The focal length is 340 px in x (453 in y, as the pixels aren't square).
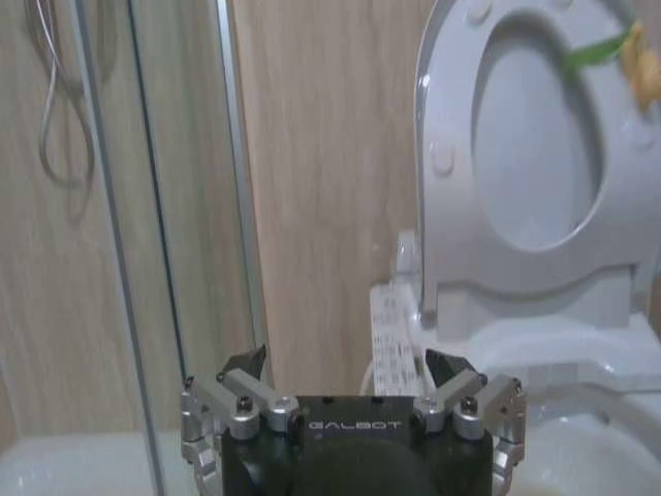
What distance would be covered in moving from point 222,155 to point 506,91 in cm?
66.9

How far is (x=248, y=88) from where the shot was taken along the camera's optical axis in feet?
2.996

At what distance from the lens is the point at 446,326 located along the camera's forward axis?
0.612 metres

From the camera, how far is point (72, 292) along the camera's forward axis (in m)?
1.030

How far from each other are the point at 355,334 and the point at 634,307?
61.8 centimetres

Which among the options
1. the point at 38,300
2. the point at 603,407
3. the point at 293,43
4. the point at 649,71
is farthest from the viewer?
the point at 38,300

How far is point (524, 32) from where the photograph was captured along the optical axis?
58.3 centimetres

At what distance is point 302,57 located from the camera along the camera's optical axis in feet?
2.904

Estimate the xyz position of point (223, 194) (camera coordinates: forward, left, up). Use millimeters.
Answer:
(885, 283, 113)

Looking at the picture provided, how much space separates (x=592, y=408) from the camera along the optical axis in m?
0.567

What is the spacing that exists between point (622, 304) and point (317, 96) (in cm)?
73.8

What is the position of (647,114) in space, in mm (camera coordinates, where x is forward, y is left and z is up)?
(511, -493, 160)

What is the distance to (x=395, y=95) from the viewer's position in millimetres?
880

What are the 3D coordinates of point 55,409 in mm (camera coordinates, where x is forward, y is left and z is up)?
(1084, 893, -386)

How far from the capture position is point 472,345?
0.605 meters

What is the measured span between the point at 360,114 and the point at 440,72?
1.127 feet

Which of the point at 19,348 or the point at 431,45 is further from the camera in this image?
the point at 19,348

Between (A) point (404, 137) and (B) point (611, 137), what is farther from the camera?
(A) point (404, 137)

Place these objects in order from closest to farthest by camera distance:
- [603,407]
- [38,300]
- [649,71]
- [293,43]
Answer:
[649,71] < [603,407] < [293,43] < [38,300]

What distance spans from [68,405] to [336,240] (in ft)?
3.140

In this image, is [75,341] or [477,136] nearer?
[477,136]

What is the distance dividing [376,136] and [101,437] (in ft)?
3.654

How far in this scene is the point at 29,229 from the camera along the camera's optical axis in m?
1.021
